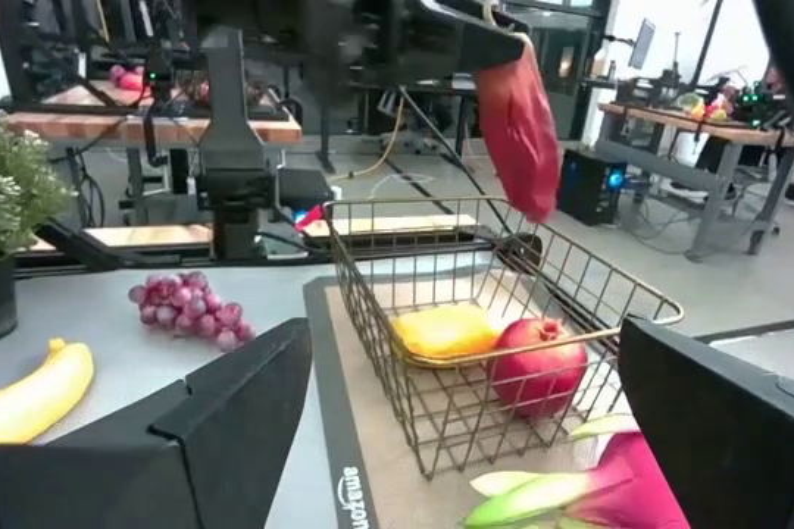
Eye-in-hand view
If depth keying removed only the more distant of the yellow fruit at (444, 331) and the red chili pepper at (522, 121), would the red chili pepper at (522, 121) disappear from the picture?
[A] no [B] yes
[A] no
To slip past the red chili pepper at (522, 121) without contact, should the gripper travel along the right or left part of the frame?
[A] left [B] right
[A] left
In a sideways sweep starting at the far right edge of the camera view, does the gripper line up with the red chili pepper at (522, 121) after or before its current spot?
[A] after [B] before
[B] before
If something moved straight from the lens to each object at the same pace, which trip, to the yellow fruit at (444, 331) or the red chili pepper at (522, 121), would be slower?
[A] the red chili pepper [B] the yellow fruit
[B] the yellow fruit
